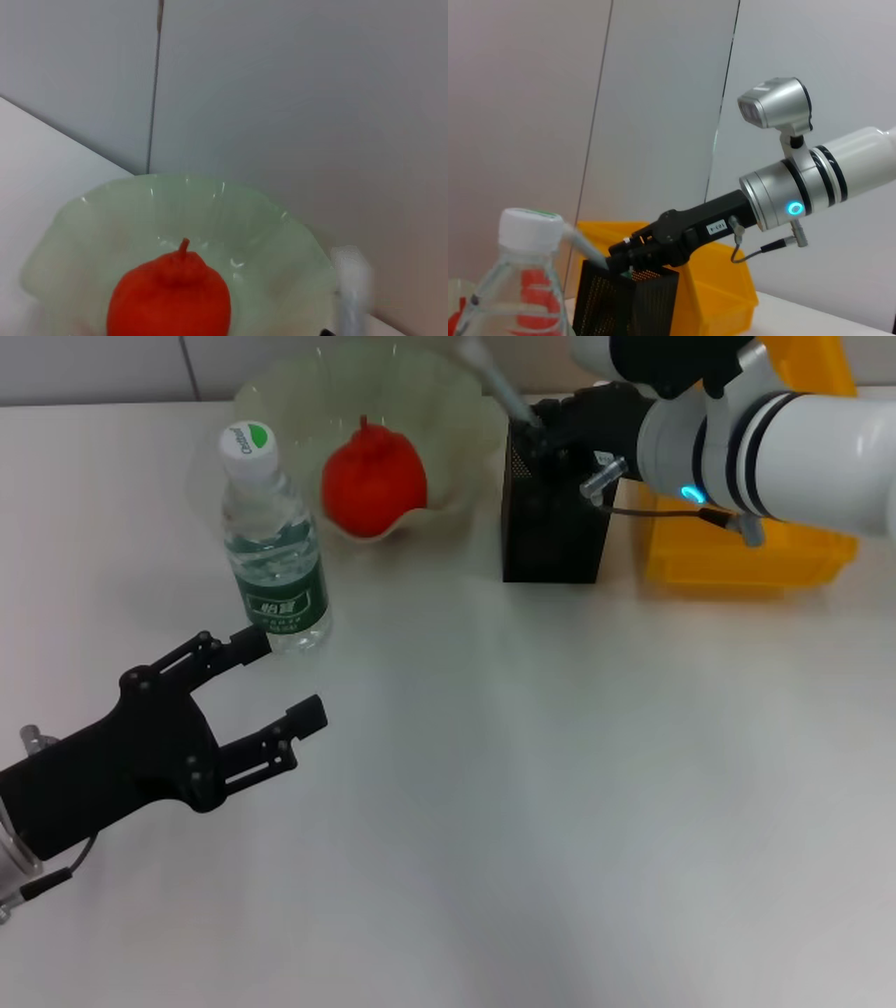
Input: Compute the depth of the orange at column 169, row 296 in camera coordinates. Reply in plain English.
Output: Maybe 267mm.
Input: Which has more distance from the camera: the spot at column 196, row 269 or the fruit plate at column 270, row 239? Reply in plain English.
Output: Farther: the fruit plate at column 270, row 239
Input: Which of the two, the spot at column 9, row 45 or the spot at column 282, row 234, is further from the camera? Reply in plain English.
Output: The spot at column 9, row 45.
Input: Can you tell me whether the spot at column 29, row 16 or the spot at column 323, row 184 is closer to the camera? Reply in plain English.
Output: The spot at column 323, row 184, I think.
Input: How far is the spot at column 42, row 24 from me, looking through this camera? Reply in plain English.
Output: Depth: 486mm.
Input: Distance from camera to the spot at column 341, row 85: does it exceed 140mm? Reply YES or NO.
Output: YES
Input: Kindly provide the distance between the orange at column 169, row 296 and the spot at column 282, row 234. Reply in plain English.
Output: ~130mm
